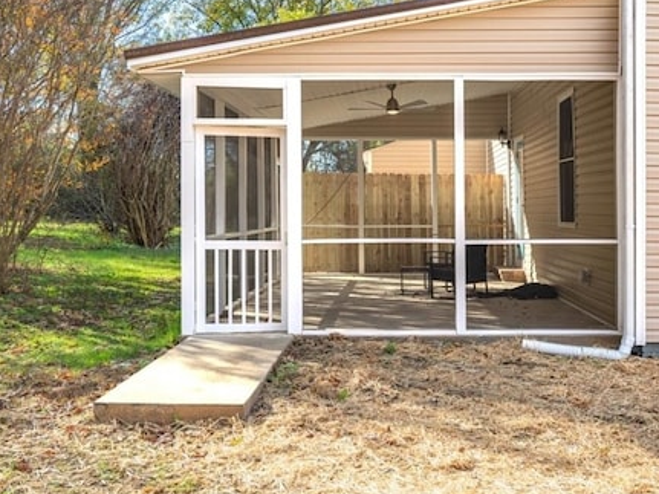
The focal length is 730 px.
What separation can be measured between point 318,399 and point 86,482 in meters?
1.66

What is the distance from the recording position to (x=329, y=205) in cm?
1349

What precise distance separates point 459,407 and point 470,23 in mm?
3512

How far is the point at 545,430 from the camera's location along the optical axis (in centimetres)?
422

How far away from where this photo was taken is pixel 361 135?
39.4 ft

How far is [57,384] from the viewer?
5390mm

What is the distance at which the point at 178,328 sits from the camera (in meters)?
7.39

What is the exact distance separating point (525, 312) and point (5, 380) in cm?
521

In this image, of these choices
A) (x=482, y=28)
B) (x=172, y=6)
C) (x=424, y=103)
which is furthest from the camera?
(x=172, y=6)

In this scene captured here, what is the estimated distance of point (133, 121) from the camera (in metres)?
16.7

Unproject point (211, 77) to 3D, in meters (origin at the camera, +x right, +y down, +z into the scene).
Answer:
(-1.05, -1.52, 6.57)

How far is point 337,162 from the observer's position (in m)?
16.9

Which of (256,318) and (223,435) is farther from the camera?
(256,318)

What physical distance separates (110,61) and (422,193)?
5796 millimetres

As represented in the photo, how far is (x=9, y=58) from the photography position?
8618mm

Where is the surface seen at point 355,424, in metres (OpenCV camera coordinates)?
(0.16, 1.05, 4.36)

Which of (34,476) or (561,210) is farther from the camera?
(561,210)

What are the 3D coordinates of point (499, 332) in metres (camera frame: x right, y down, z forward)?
(1.58, 0.80, 6.76)

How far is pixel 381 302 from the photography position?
30.2ft

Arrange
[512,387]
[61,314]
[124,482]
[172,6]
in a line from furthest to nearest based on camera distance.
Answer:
1. [172,6]
2. [61,314]
3. [512,387]
4. [124,482]

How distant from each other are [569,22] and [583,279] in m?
3.03

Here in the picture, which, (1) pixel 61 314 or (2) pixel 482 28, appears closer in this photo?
(2) pixel 482 28

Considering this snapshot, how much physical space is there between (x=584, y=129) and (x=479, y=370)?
12.0 ft
